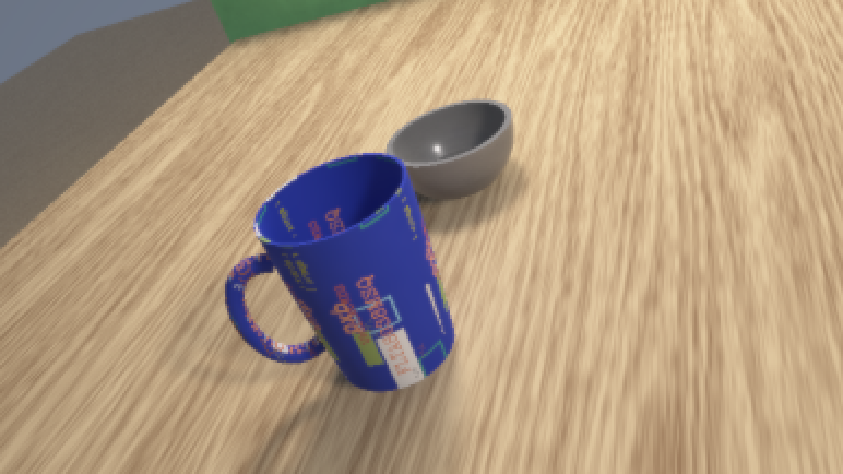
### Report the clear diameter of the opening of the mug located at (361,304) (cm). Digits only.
7.5

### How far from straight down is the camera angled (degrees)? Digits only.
59

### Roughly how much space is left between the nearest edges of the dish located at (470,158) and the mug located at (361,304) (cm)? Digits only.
9.6

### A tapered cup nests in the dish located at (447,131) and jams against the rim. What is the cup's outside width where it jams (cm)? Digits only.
8.4

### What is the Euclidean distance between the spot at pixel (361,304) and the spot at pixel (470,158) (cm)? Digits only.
17.7

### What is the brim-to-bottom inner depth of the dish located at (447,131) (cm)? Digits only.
3.2

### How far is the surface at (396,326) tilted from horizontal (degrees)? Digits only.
86

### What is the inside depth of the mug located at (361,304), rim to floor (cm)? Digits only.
9.7

